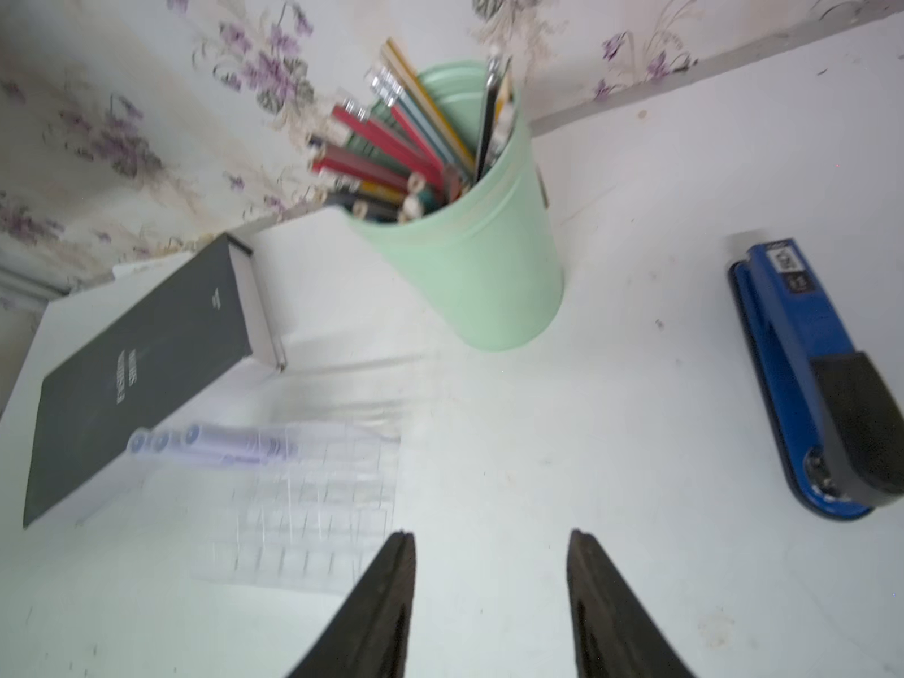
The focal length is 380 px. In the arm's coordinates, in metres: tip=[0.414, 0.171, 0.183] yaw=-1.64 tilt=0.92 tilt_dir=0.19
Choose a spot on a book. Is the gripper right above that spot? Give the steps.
Book: pixel (192, 347)
Spot straight below the gripper: (572, 532)
Error right in the picture: about -0.346 m
Error up in the picture: about 0.145 m
Picture right, in the arm's axes = (cos(yaw), sin(yaw)) = (cos(-1.64), sin(-1.64)) = (-0.069, -0.998)
Picture up, in the arm's axes = (-sin(yaw), cos(yaw)) = (0.998, -0.069)
Move = error right * picture right + error up * picture up = -0.346 * (-0.069, -0.998) + 0.145 * (0.998, -0.069) = (0.169, 0.335) m
New position = tip + move = (0.414, 0.171) + (0.169, 0.335) = (0.583, 0.506) m
Length of the move = sqrt(0.169^2 + 0.335^2) = 0.375 m
Lined up (within 0.02 m)? 0.375 >= 0.02, so no
